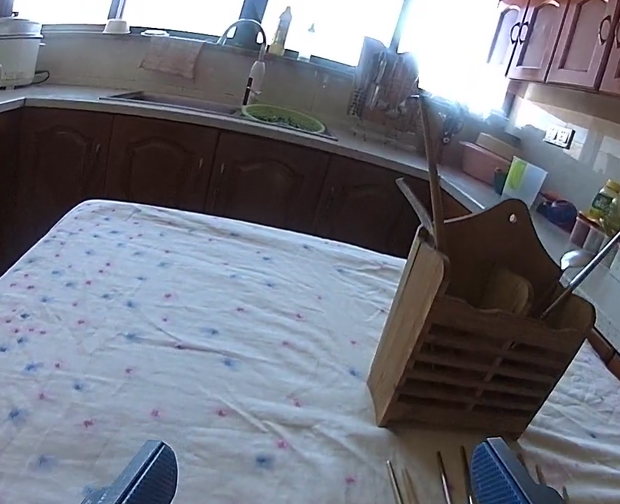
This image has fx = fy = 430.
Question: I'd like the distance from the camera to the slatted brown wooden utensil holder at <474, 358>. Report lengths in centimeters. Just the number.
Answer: 28.1

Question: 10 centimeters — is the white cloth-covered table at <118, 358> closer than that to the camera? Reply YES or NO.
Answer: NO

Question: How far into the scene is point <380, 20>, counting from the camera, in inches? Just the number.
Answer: 69.8

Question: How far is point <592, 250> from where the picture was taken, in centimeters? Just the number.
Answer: 101.1

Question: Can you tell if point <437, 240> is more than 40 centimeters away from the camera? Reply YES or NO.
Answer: NO

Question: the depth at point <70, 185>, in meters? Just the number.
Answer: 1.256

